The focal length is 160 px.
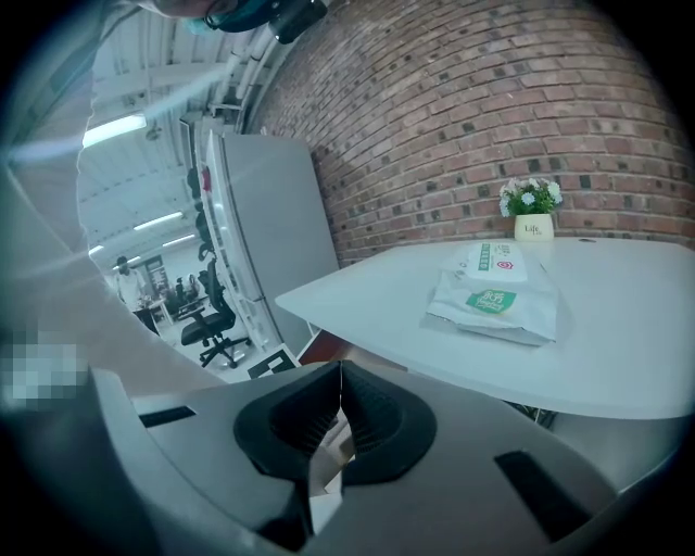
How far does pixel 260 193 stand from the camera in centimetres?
65.9

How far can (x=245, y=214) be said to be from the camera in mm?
626

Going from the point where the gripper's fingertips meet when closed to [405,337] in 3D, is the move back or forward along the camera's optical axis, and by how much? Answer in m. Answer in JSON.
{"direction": "forward", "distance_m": 0.046}

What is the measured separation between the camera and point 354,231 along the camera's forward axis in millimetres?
898

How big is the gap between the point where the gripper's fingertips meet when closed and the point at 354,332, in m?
0.08

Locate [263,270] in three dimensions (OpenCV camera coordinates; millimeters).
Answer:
(-373, -33, 695)

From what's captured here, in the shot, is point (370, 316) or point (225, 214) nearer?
point (370, 316)

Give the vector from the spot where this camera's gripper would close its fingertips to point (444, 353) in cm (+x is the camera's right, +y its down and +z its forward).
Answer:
(8.8, 0.9, 1.0)

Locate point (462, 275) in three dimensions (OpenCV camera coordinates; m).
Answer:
(0.115, -0.003, 0.143)

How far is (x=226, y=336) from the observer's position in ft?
5.16

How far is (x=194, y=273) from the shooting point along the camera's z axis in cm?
415.3

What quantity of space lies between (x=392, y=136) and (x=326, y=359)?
34.83 inches

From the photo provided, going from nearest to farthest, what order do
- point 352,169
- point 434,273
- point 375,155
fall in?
point 434,273 < point 375,155 < point 352,169

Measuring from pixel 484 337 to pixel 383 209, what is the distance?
71.7 cm

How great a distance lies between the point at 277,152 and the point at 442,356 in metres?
1.01

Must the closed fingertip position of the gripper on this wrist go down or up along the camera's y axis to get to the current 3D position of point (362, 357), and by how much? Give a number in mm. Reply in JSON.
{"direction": "down", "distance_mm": 167}

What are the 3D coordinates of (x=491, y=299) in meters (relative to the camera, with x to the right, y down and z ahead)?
(0.112, 0.016, 0.102)

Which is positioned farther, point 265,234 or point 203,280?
point 203,280

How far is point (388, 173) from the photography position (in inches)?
25.00

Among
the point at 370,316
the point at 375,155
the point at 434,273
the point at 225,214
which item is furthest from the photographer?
the point at 375,155

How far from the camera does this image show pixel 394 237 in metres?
0.74

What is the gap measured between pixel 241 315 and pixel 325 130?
1330 millimetres

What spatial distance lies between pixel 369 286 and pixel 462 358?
0.763ft

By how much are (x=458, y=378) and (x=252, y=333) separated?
140.9 cm

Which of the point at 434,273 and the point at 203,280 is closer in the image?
the point at 434,273

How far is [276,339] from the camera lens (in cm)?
74.6

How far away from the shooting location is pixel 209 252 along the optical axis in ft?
4.38
